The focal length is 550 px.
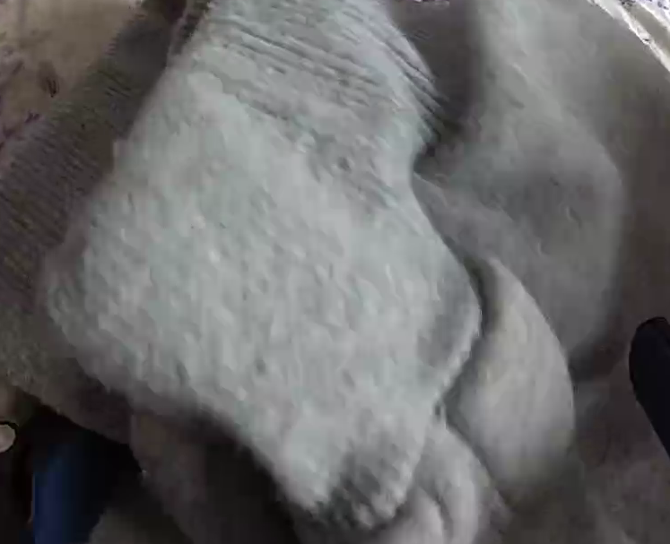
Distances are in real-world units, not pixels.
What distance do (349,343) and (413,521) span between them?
0.095 ft

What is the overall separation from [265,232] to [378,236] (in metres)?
0.018

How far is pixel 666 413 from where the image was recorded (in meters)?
0.087

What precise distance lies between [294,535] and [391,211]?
0.053 metres

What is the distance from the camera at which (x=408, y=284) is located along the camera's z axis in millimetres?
83

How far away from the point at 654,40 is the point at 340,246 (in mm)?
237

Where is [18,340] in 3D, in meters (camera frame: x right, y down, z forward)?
(-0.055, 0.014, 0.085)

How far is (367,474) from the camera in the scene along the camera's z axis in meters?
0.077

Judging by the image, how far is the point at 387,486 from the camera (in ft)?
0.252

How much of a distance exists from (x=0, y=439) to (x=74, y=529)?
1.8 centimetres

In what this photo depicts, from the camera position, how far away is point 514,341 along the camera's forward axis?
0.089m

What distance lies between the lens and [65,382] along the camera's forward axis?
85mm

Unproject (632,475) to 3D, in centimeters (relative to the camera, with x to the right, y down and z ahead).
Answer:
(5.5, 4.2, 9.1)

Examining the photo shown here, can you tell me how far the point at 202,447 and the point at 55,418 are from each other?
1.17 inches

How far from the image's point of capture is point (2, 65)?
0.371 feet

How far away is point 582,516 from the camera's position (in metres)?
0.088

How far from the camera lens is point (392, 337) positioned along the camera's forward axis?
0.081 meters

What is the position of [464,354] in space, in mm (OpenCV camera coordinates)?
(20, 14, 87)
